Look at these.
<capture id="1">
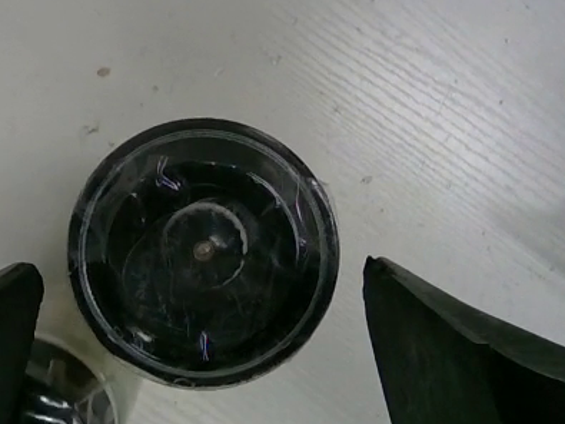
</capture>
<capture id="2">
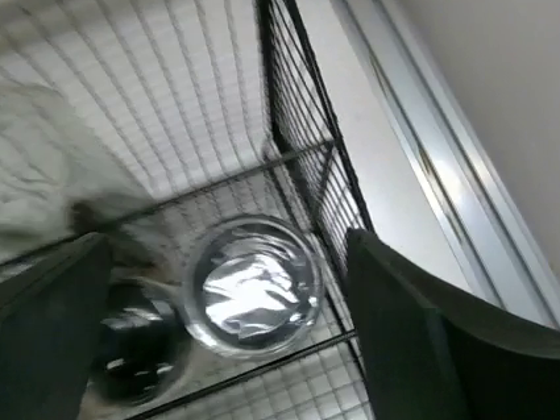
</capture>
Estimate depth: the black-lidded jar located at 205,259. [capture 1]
13.2 cm
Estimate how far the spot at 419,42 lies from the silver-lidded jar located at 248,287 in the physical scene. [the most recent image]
34.2 cm
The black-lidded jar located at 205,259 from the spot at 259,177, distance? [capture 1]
2.3 cm
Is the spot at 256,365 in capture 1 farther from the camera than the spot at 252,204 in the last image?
No
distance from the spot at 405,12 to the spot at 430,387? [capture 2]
45.7 cm
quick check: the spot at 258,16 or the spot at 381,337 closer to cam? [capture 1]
The spot at 381,337
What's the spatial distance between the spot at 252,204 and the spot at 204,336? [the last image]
19.9 cm
